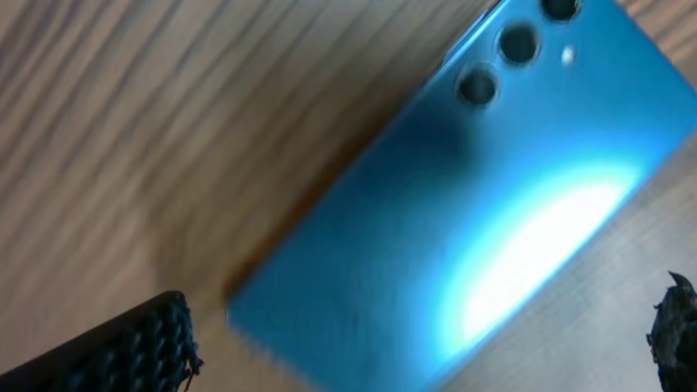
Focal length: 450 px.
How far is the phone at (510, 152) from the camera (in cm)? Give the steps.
True size ≈ 15.5 cm
Opposite edges: (300, 372), (634, 24)
Size in pixels = sqrt((634 - 300)^2 + (372 - 24)^2) = 482 px
Depth = focal length * true size / size in pixels = 450 * 15.5 / 482 = 14.5 cm
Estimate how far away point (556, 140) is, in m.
0.14
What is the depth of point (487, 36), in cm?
13.0
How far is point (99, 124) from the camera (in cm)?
13.5
